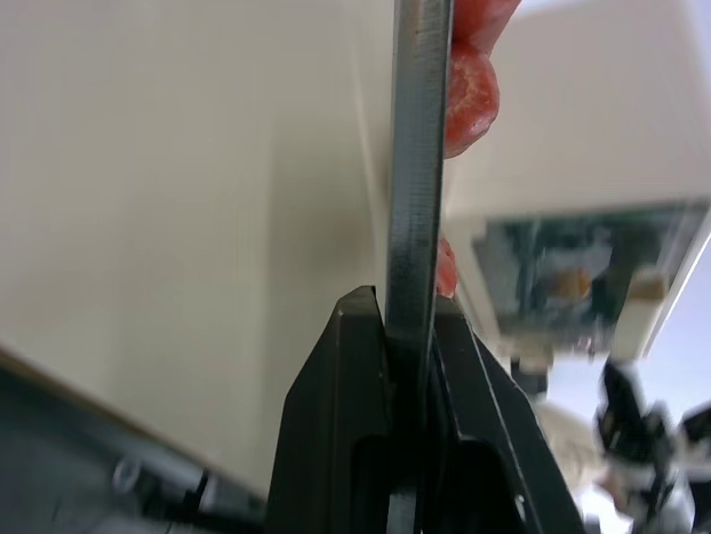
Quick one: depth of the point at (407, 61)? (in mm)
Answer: 61 mm
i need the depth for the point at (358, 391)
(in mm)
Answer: 61 mm
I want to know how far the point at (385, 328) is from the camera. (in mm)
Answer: 67 mm
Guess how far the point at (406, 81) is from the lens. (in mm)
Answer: 61 mm
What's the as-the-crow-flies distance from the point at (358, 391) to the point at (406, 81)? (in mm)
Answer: 43 mm
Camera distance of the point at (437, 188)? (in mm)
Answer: 61 mm
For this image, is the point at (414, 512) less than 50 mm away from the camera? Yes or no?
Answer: No
